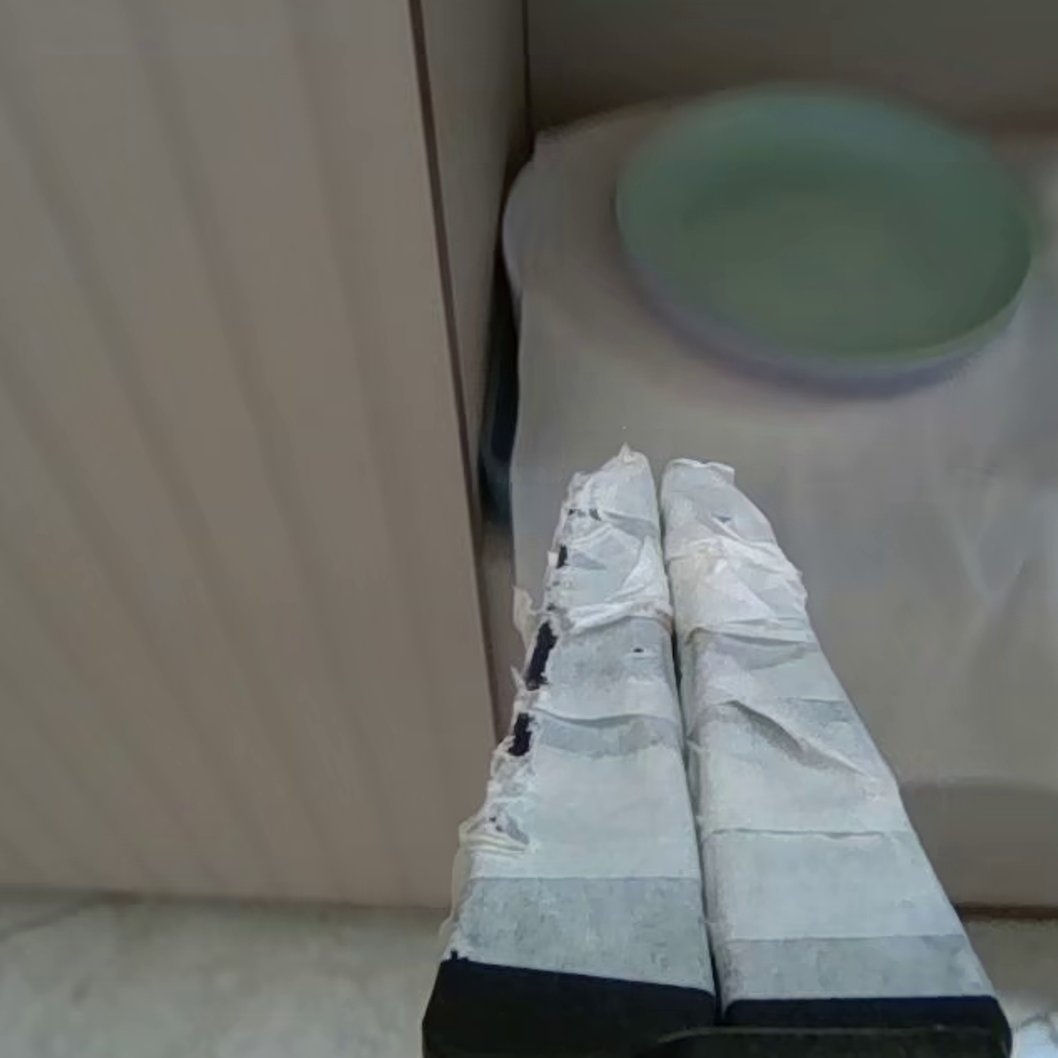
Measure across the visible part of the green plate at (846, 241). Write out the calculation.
Actual size: about 18.8 cm
Endpoints: (624, 171), (1017, 296)
Size in pixels = sqrt((1017 - 624)^2 + (296 - 171)^2) = 412 px
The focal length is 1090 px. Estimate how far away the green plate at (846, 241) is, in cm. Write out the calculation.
Depth = focal length * actual size / size in pixels = 1090 * 18.8 / 412 = 49.7 cm
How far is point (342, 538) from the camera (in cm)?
42.9
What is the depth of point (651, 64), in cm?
65.1
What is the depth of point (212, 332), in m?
0.350
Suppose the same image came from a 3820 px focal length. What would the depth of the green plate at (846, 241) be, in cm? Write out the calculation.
Depth = focal length * actual size / size in pixels = 3820 * 18.8 / 412 = 174.3 cm
